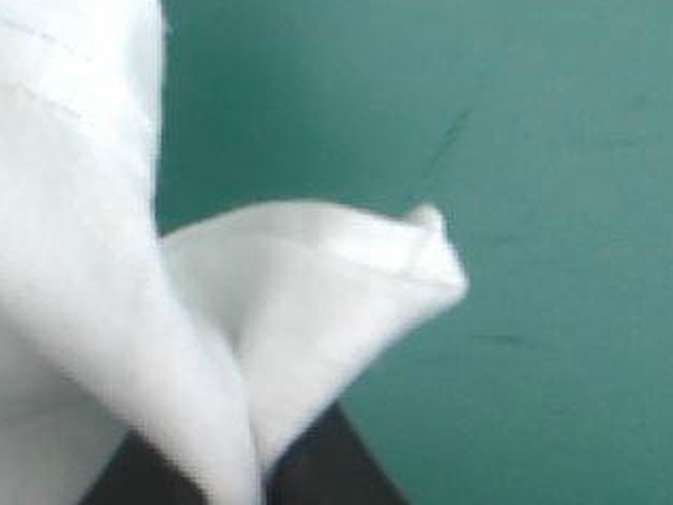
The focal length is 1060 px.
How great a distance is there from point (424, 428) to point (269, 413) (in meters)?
0.13

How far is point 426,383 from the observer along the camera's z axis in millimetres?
228

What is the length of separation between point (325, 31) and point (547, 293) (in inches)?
2.80

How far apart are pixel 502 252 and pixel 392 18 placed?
0.05m

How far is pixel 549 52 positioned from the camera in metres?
0.21

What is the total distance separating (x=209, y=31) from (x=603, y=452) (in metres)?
0.12

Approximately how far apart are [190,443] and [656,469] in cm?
16.6

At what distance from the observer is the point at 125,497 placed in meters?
0.09

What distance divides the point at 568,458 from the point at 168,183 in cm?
10.3

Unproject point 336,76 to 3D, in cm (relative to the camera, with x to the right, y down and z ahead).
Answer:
(0.0, -3.4, 20.5)

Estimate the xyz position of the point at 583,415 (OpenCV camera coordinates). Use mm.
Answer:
(51, 34, 234)

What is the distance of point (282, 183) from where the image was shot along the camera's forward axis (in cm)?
21.0

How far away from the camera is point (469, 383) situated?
0.23 m

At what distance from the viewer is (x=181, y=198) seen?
0.21 m

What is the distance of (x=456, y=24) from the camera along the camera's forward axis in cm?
20.4

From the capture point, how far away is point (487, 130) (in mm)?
212

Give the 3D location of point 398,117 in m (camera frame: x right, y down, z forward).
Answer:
(0.012, -0.027, 0.209)

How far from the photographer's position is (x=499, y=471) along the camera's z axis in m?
0.24
